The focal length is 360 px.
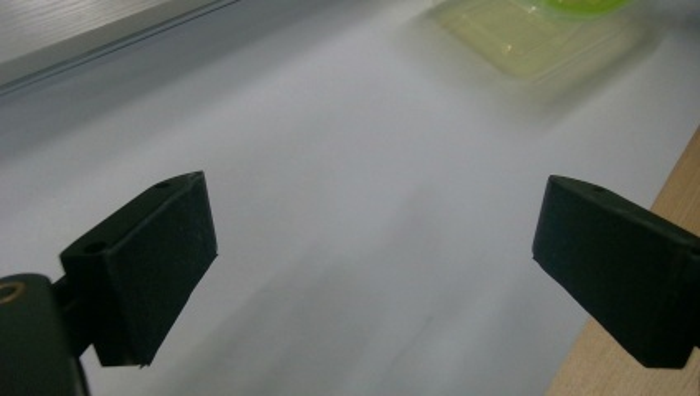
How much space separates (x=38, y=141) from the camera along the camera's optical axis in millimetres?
158

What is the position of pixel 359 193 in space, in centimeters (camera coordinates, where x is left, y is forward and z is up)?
(-0.4, 16.1, 0.2)

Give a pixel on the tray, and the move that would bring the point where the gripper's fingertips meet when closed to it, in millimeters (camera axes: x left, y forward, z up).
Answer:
(537,33), offset (-118, 132, 115)

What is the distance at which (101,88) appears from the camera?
0.581 ft

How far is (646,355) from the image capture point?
6.6 centimetres

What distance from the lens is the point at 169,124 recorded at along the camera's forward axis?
170mm

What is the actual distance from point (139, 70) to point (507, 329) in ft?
0.698

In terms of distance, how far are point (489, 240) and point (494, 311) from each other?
0.102ft

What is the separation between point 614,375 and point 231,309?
0.465ft

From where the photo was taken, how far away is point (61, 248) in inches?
5.27

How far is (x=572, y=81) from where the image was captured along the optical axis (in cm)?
22.1

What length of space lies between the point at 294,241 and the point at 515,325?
9.2cm

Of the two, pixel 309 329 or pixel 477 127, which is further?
pixel 477 127

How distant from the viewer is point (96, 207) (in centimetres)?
14.4

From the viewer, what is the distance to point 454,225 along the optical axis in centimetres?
15.8

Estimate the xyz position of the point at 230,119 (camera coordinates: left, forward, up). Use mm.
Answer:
(59, 175, 39)

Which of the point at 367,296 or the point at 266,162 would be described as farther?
the point at 266,162

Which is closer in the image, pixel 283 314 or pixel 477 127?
pixel 283 314
